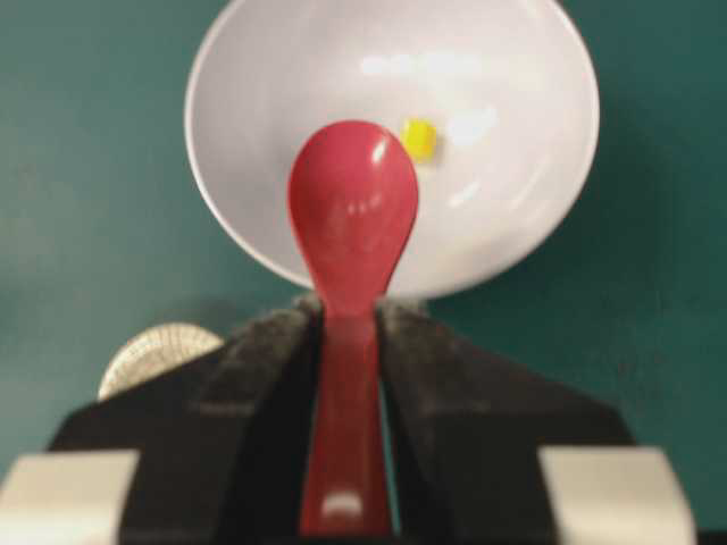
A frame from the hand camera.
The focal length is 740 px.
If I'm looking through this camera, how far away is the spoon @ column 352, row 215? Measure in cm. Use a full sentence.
The distance between the lens and the spoon @ column 352, row 215 is 16.0 cm.
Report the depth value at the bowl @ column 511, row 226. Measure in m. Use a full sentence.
Relative to the camera, the bowl @ column 511, row 226 sits at a depth of 0.269 m.
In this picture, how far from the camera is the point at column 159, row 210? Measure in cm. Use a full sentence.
The point at column 159, row 210 has a depth from the camera of 33.2 cm.
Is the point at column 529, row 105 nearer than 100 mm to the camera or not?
no
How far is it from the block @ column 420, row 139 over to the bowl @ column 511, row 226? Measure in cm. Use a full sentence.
The distance from the block @ column 420, row 139 to the bowl @ column 511, row 226 is 6.3 cm.
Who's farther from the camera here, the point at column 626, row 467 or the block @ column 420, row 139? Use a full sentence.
Of the point at column 626, row 467 and the block @ column 420, row 139, the one farther from the camera is the block @ column 420, row 139.
